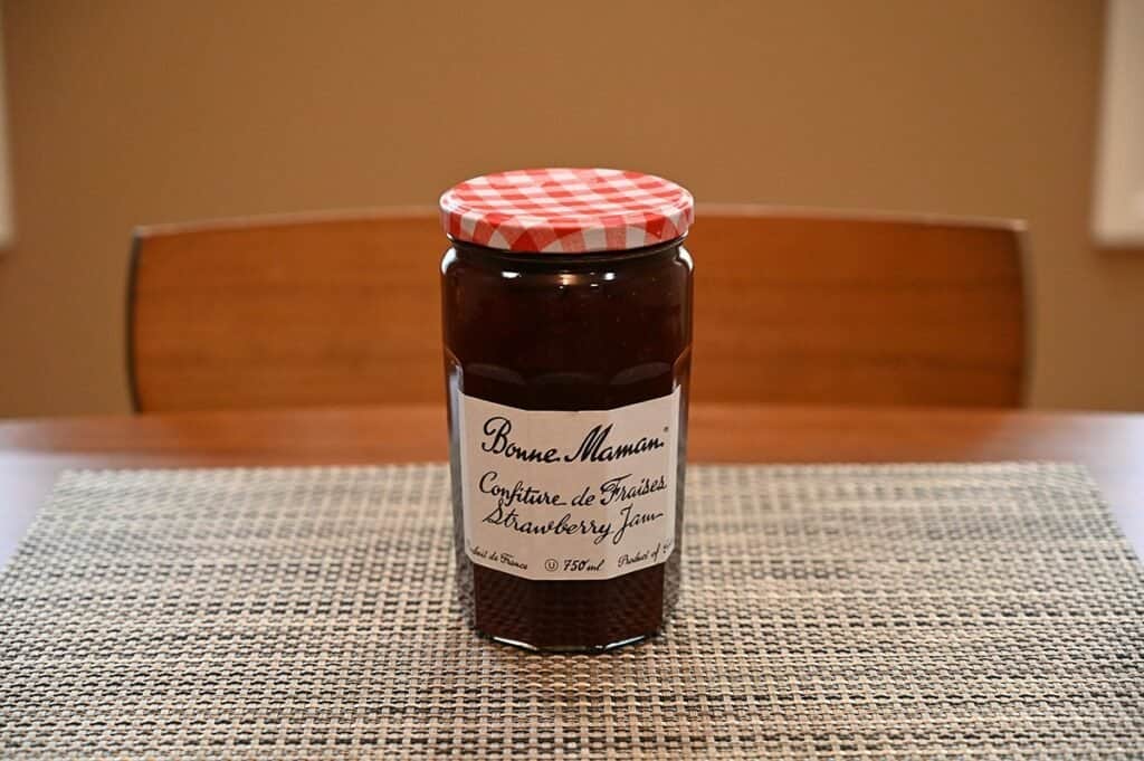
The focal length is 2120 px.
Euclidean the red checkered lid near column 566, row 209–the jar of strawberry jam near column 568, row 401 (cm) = 6
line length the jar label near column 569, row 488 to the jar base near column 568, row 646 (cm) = 7
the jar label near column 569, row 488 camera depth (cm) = 72
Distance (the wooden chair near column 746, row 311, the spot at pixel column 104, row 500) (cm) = 38
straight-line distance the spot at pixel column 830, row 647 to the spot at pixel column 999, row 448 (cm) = 23
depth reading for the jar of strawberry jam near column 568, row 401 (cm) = 71
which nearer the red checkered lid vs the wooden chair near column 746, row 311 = red checkered lid
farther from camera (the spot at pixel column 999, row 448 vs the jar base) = spot at pixel column 999, row 448
